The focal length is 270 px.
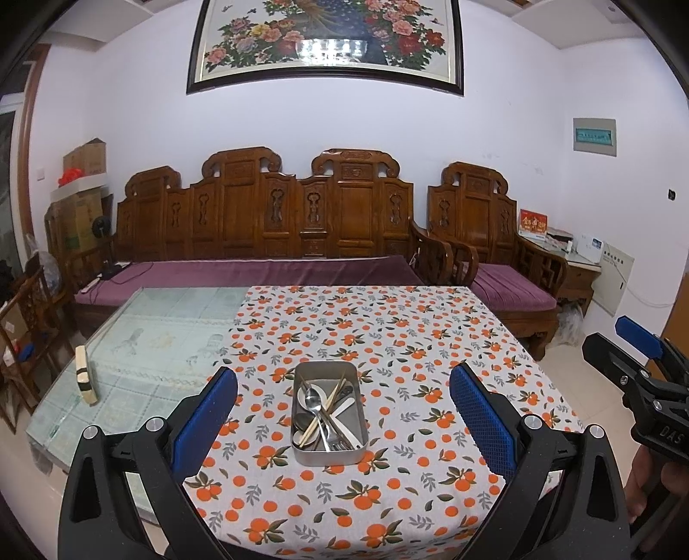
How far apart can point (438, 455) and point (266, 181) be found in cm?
154.6

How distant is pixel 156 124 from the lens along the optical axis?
1.20 m

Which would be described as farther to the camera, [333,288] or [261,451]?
[333,288]

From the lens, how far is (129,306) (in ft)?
2.46

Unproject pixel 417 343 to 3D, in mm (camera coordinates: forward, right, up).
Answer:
(668, 191, -131)

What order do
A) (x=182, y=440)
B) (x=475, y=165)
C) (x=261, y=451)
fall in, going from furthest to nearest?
(x=475, y=165) → (x=261, y=451) → (x=182, y=440)

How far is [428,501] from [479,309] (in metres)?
0.68

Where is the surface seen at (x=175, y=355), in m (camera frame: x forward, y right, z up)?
(0.575, -0.437, -0.160)

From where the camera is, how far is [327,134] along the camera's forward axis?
136.8 centimetres

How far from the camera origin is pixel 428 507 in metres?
0.29

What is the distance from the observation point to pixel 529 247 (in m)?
1.40

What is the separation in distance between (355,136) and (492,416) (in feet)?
5.35

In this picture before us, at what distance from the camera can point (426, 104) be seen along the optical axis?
4.240ft

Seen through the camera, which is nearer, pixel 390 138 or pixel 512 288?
pixel 512 288

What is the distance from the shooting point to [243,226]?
1.48 m

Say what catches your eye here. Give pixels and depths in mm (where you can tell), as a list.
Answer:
- small cream block (85, 376)
- metal tray (330, 416): 434 mm

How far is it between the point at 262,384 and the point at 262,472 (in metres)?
0.21

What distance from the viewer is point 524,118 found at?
4.233ft
